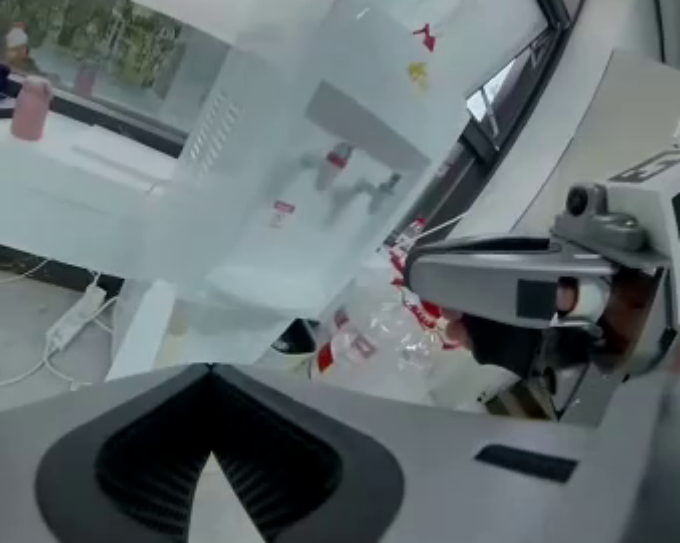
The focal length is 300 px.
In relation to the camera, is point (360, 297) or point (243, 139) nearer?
point (243, 139)

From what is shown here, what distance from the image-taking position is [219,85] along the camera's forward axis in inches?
16.24

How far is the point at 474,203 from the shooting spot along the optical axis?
5.404 ft

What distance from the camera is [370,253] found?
54.3 cm

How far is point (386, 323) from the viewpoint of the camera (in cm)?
80.2

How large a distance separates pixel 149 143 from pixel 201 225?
0.596m

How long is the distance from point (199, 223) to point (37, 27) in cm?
85.4

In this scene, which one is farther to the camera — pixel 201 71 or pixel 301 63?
pixel 201 71

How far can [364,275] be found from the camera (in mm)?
1042

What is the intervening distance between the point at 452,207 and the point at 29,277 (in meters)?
1.874

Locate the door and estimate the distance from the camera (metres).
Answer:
(141, 321), 0.320 metres

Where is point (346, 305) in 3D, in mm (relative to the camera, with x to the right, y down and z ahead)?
(21, 115, 1074)

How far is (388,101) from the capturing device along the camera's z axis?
1.118 feet

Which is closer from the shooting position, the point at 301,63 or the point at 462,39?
the point at 301,63

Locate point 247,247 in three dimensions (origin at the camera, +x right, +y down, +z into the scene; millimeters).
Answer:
(-130, -33, 424)

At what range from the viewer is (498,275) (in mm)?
151

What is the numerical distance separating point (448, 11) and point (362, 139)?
0.250 m

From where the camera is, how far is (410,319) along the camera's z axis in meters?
0.788
